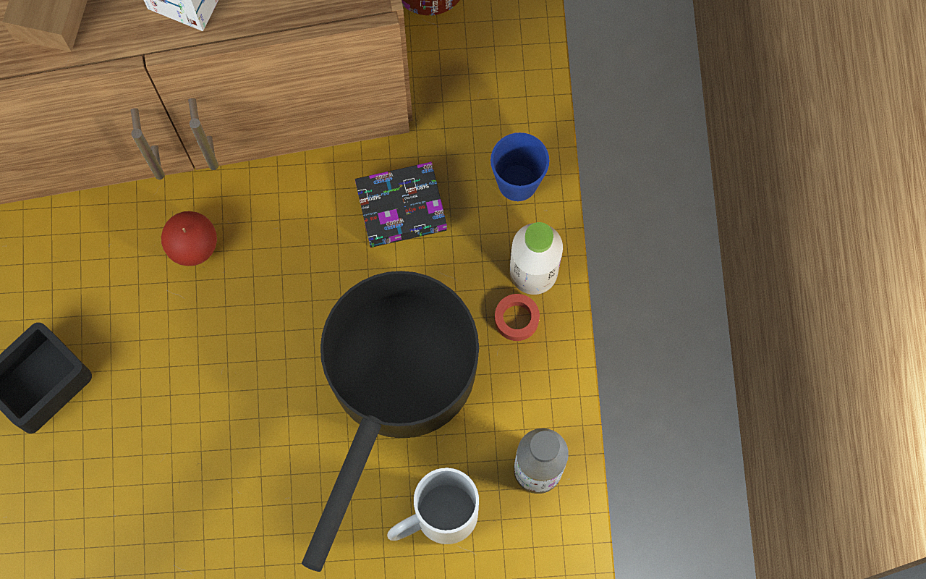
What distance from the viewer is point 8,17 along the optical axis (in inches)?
63.56

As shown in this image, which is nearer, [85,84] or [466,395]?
[85,84]

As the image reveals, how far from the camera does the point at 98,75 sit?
164.6 cm

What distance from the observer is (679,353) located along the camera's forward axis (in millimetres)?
2669

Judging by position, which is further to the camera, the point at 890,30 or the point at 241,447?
the point at 241,447

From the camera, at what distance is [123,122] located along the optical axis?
177.4cm

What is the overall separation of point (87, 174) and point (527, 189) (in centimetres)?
49.5

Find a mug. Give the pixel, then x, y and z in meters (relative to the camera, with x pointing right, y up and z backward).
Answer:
(442,508), at (-0.023, -0.240, -1.857)

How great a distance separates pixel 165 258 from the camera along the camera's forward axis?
1932 millimetres

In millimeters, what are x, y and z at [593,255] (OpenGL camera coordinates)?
(209, 54, -2709)

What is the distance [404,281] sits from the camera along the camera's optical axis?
1860 millimetres

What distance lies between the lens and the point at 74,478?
1.870 meters

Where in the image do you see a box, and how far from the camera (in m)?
(401, 204), 1.916 m

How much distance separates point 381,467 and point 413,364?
0.397 feet

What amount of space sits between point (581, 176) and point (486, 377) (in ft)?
2.970

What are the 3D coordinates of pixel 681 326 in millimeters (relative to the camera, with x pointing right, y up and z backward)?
(346, -58, -2680)

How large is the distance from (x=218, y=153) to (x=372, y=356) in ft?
0.949

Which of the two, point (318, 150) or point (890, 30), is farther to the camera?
point (318, 150)

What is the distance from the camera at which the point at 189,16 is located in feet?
5.347
